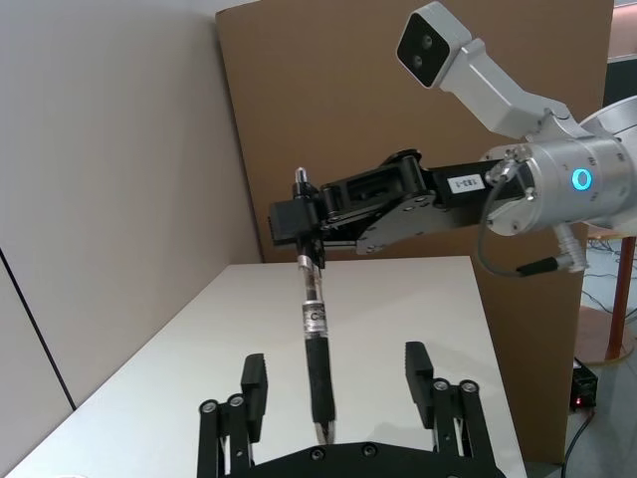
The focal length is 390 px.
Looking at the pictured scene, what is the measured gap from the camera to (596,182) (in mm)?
237

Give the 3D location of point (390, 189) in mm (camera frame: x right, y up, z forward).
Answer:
(35, 21, 193)

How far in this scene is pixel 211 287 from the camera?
773mm

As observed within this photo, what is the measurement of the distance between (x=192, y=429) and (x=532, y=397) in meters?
0.79

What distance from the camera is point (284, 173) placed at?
2.854 ft

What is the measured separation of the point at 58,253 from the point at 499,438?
1.739ft

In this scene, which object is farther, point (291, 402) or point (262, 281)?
point (262, 281)

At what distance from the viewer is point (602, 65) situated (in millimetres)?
615

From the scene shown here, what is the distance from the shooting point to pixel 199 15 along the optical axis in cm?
77.3

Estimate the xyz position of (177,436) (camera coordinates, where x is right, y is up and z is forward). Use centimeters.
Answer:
(-15.4, -22.0, 42.1)

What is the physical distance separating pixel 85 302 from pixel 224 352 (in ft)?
0.64

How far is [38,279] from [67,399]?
0.15 metres

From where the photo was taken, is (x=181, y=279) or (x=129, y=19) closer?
(x=129, y=19)

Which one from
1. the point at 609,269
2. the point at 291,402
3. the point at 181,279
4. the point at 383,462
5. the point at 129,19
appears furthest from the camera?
the point at 609,269

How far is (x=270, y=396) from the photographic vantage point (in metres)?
0.46

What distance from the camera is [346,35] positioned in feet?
2.35

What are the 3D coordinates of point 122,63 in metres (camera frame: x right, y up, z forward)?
(-0.295, 0.255, 0.582)

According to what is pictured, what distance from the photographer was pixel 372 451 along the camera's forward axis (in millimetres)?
133

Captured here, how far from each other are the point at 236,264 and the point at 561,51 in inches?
29.01

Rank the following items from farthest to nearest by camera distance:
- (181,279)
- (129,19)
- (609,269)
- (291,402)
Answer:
(609,269) > (181,279) > (129,19) > (291,402)

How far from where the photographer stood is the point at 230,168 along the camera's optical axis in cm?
88.3

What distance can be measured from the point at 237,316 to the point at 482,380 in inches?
15.27

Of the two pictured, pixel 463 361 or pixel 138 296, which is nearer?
pixel 463 361
